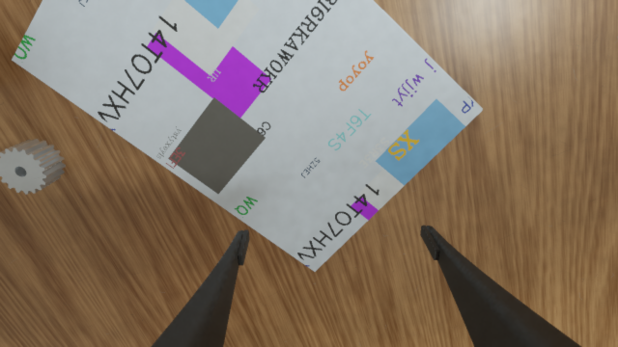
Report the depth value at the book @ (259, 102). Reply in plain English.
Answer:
Seen from the camera, the book @ (259, 102) lies at a depth of 23.9 cm.
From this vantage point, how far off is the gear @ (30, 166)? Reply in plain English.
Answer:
The distance from the camera to the gear @ (30, 166) is 24.4 cm.
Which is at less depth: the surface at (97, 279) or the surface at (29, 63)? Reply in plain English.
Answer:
Between the surface at (97, 279) and the surface at (29, 63), the one more in the foreground is the surface at (29, 63).
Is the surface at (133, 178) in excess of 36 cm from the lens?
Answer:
No.
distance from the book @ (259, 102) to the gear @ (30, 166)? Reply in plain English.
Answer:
As the crow flies, the book @ (259, 102) to the gear @ (30, 166) is 15.8 cm.
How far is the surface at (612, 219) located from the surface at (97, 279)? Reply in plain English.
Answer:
From the surface at (612, 219) to the surface at (97, 279) it is 41.5 cm.
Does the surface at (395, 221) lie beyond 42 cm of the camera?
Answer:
No.
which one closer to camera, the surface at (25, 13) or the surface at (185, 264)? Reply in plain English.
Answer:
The nearer to the camera, of the surface at (25, 13) and the surface at (185, 264), is the surface at (25, 13).
